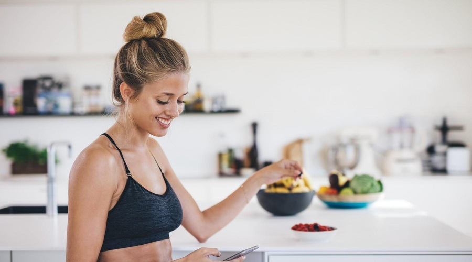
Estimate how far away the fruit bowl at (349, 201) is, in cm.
230.8
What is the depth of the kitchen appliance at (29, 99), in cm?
439.1
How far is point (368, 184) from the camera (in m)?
2.307
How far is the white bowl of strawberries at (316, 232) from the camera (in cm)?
165.6
